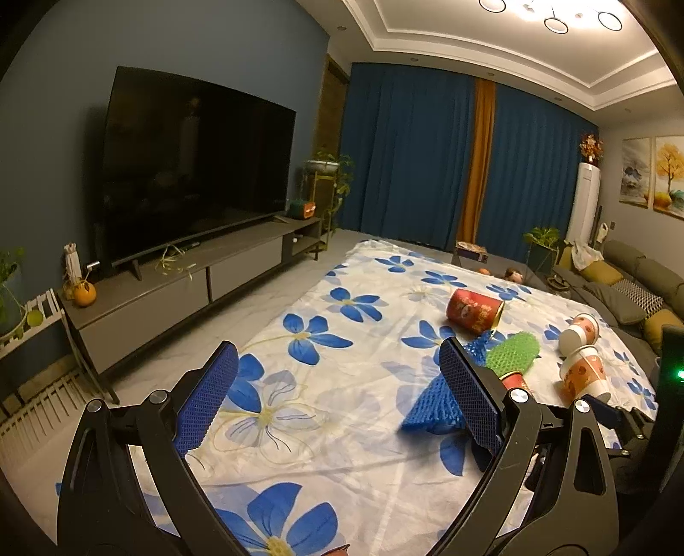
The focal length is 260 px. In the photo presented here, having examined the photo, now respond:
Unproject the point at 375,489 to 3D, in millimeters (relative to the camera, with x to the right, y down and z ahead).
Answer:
(27, 166, 146)

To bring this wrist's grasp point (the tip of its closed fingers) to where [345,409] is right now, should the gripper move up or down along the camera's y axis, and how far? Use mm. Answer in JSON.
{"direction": "down", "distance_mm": 96}

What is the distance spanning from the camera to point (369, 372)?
27.6 centimetres

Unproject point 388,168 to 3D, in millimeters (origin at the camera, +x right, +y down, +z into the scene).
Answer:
(629, -1327, 3111)

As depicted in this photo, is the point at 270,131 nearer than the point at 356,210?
Yes

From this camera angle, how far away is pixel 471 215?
2.927 metres

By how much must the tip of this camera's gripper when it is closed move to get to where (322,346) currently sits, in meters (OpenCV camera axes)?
(-0.020, 0.056, 0.181)

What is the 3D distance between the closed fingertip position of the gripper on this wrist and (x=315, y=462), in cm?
12.4

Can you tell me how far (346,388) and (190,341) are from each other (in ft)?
3.663

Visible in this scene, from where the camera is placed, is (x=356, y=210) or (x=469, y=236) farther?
(x=356, y=210)

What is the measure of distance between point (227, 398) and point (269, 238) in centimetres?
140.3

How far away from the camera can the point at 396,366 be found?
288 mm

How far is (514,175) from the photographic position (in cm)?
256.5

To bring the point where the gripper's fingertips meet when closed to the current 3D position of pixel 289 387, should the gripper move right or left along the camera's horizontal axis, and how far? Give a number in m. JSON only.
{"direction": "left", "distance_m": 0.050}

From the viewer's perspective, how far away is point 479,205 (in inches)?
112.44

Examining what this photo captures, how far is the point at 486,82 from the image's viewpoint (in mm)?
2259

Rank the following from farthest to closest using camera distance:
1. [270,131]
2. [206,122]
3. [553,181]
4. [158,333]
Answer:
[553,181]
[270,131]
[206,122]
[158,333]

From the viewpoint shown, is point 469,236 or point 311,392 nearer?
point 311,392

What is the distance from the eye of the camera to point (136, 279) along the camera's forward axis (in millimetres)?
844

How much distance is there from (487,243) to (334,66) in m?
2.917

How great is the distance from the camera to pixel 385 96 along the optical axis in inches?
109.95

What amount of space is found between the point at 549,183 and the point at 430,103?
1851 mm

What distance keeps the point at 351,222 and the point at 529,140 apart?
2.727 metres

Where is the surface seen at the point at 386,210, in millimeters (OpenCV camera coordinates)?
(614, -809, 3304)

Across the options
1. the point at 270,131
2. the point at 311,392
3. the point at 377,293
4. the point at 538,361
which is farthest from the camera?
the point at 270,131

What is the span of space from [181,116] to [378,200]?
272.7cm

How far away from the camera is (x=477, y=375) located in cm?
7.8
